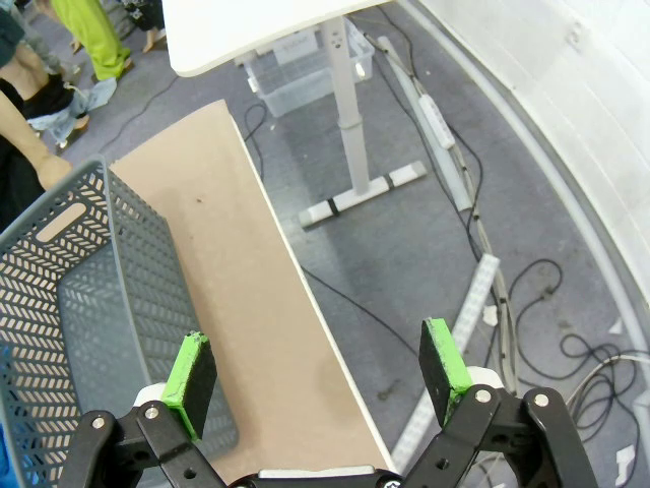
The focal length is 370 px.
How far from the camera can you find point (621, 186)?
3.053 ft

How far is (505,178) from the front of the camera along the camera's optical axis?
130.0cm

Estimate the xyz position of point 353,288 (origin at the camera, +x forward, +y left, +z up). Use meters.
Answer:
(1.274, -0.103, -0.119)

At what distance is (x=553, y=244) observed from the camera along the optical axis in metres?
1.189

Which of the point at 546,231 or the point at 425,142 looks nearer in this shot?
the point at 546,231

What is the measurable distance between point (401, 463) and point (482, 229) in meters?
0.856

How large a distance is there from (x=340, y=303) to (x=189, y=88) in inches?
53.68

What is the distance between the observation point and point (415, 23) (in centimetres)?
162.8

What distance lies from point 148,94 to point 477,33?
1.718 meters

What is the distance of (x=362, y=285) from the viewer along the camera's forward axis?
1.273 meters

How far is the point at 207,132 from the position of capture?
17.16 inches

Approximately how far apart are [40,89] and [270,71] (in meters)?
1.290

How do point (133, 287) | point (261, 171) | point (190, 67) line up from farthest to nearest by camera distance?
point (261, 171), point (190, 67), point (133, 287)

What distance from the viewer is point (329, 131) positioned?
1486mm

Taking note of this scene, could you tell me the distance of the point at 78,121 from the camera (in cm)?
176.7

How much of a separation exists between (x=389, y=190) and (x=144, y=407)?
52.66 inches

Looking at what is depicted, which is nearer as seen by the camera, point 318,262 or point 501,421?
point 501,421

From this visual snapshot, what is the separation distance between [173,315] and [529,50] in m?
1.410

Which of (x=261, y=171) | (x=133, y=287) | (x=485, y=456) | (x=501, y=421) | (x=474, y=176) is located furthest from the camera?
(x=261, y=171)

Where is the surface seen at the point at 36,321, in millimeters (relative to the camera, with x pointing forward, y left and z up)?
(346, 352, -83)

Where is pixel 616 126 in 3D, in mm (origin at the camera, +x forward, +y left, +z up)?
(832, -911, 396)

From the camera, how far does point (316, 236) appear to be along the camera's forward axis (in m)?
1.359

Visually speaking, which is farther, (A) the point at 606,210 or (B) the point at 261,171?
(B) the point at 261,171
